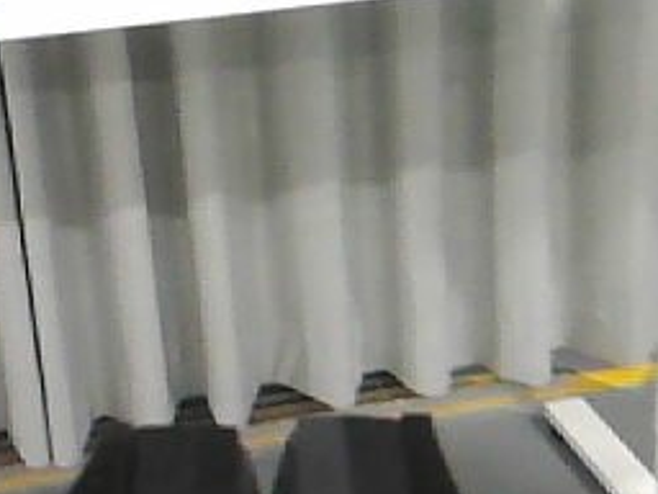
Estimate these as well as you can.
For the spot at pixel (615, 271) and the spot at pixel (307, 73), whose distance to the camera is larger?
the spot at pixel (615, 271)
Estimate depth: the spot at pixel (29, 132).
5.1 feet
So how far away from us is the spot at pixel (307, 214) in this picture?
5.7 feet
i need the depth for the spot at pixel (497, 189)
6.0 feet
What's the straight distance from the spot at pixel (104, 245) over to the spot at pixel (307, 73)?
1.2 feet
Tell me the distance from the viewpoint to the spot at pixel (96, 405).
5.9 feet
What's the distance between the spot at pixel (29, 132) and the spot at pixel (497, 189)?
2.2 feet
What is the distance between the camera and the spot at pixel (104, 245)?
5.5 feet
